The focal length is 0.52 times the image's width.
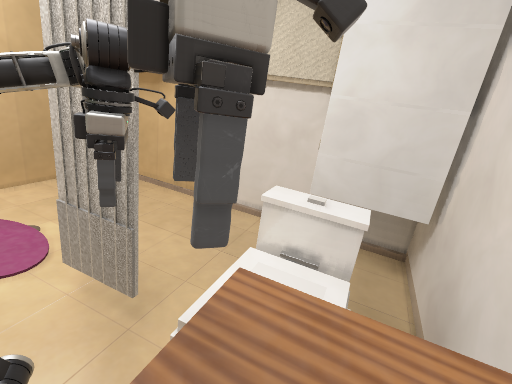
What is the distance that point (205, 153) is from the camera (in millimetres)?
129

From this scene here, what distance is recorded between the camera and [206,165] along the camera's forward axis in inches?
5.20

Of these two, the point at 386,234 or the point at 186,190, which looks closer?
the point at 386,234

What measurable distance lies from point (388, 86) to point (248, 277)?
1.59 metres

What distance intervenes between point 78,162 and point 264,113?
1768 mm

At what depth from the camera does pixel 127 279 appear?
1.30 metres

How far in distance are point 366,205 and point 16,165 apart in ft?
10.72

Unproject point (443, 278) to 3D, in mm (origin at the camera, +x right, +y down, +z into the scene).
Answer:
(980, 452, 1433)

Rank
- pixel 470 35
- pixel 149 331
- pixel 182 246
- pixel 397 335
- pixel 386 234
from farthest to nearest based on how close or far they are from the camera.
pixel 386 234 → pixel 182 246 → pixel 470 35 → pixel 149 331 → pixel 397 335

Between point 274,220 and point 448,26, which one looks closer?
point 274,220

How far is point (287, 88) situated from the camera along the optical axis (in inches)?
98.48

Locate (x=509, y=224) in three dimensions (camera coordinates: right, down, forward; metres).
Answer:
(0.899, 0.115, 0.972)

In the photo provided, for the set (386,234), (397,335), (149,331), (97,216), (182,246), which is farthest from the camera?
(386,234)

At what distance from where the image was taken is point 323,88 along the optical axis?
2.38 m

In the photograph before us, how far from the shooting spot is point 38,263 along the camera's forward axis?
1.72 meters

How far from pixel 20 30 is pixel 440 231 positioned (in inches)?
148.28

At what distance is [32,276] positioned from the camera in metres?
1.61

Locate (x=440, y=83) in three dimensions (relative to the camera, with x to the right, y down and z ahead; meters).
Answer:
(1.068, -0.628, 1.586)

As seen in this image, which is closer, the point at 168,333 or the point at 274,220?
the point at 274,220

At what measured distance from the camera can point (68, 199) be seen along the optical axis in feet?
4.44

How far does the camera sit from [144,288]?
165.1 cm

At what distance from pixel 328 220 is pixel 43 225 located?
220.6 cm

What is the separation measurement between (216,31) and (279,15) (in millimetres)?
2586
